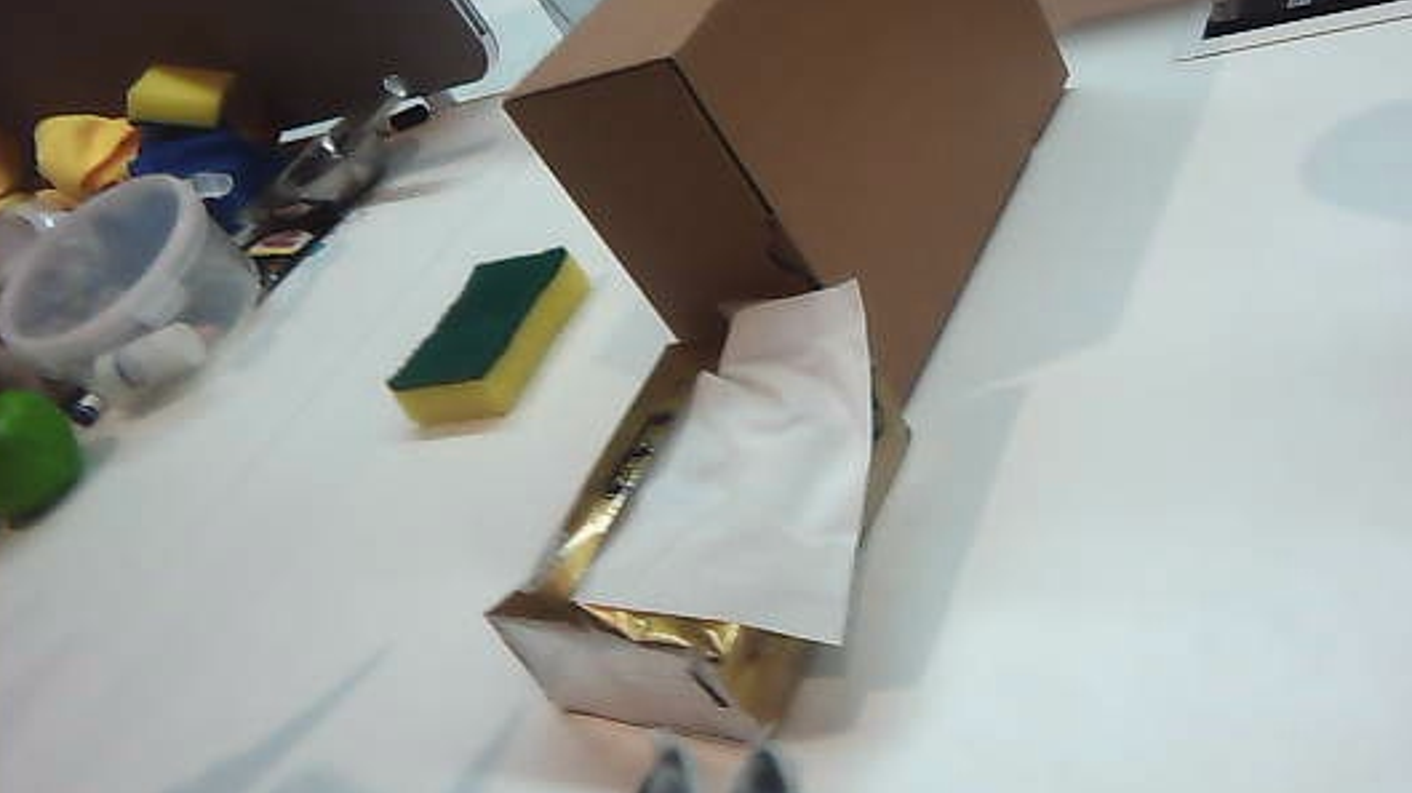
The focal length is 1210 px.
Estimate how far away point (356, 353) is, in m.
0.776
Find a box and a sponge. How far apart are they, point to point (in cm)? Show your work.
Box: at (810, 97), depth ≈ 45.2 cm
Sponge: at (465, 372), depth ≈ 62.9 cm
Gap across the image ≈ 21.6 cm
Depth gap = 62.9 − 45.2 = 17.7 cm
Straight-line distance = √(gap across the image² + depth gap²) = √(21.6² + 17.7²) = 27.9 cm
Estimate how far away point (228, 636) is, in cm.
59.0
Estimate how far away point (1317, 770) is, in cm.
31.1
